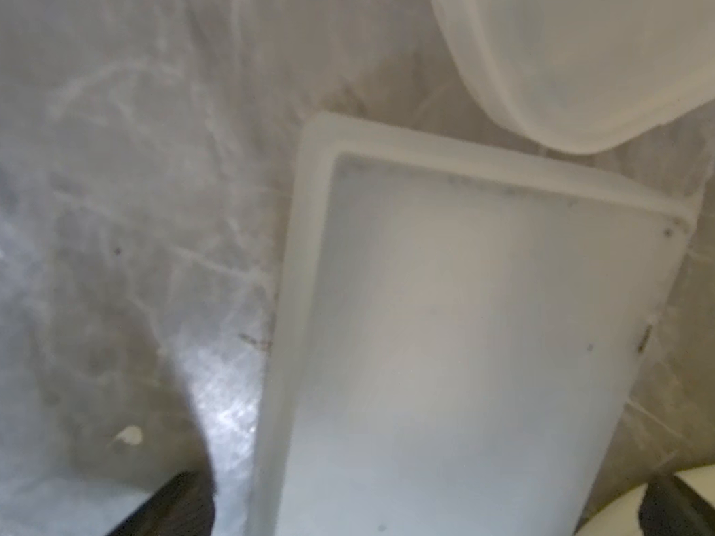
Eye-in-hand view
Pixel column 470, row 112 — depth (mm)? 86
Which one is farther, camera-wise: pixel column 151, row 146 or pixel column 202, row 454? pixel column 202, row 454
In terms of distance to the camera, which is greater: pixel column 46, row 17 or pixel column 208, row 470? pixel column 208, row 470
Find the distance between pixel column 151, row 146 and pixel column 202, row 454. [mm] 61
Checking: how far is pixel column 470, row 112 from pixel column 56, row 298 (mm)? 80
Distance, pixel column 525, row 458 to pixel column 208, row 470 (mm)? 67
